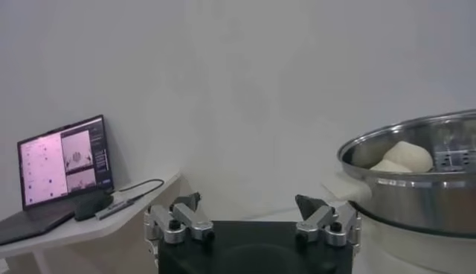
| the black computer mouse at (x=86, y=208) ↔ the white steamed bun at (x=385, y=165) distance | 62.4cm |
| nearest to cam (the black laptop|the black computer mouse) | the black computer mouse |
